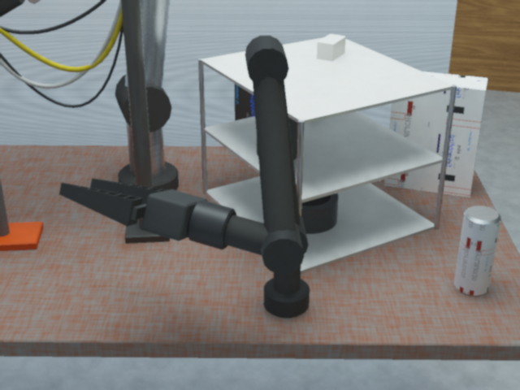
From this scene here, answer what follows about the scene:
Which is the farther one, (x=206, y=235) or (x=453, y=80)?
(x=453, y=80)

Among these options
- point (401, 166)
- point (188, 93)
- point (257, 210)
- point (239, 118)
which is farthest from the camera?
point (188, 93)

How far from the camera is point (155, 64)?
1.368 metres

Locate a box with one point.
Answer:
(430, 134)

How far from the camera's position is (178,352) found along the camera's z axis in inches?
43.38

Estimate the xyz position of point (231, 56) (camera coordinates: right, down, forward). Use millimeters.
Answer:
(-51, -246, 1378)

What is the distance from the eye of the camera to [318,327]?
1.124 meters

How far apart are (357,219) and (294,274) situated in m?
0.302

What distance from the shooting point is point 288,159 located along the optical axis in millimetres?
980

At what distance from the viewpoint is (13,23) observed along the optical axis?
5.966 feet

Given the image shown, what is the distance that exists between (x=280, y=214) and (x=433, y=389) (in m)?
1.339

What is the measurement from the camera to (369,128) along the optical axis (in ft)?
4.666

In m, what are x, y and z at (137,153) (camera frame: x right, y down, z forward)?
(-0.199, -0.067, 1.267)

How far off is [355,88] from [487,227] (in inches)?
11.75

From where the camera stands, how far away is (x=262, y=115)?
971mm

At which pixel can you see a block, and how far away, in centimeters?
[331,47], 134.4 centimeters

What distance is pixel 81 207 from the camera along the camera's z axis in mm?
1438

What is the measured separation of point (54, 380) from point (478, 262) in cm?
139.9

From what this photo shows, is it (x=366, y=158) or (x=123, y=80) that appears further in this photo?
(x=123, y=80)
